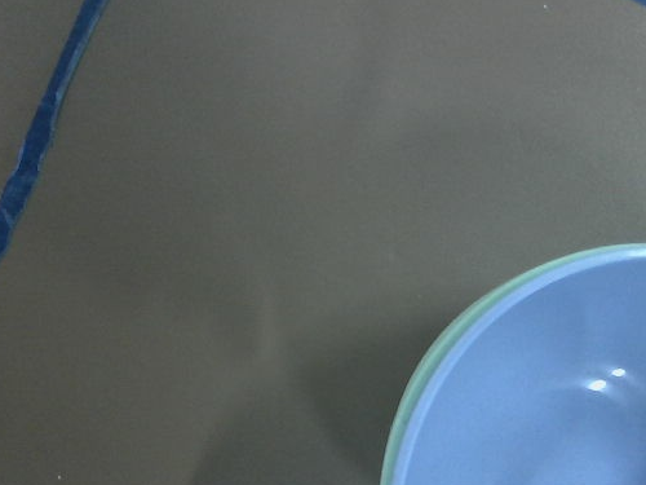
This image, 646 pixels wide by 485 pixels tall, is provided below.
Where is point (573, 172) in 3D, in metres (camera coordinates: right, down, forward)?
(0.096, -0.027, 0.227)

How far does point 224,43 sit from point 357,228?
0.277 feet

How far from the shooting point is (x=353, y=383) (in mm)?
227

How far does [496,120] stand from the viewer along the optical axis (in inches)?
8.96

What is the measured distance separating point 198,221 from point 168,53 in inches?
2.48

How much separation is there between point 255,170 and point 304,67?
0.139 feet

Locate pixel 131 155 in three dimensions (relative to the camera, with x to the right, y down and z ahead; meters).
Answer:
(-0.071, -0.032, 0.228)

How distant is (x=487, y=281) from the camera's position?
22.8 cm

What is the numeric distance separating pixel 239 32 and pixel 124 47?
43mm

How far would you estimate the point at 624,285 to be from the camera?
0.178 m

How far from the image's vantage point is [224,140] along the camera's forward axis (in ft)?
0.748

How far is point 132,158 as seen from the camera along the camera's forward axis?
22.8cm

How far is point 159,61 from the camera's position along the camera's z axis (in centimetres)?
22.9

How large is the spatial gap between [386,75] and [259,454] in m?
0.151

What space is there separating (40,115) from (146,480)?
0.141m

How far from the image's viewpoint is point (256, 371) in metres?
0.227

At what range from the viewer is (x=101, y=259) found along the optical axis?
0.227 m

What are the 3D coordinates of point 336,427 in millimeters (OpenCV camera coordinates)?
(5, 71, 227)
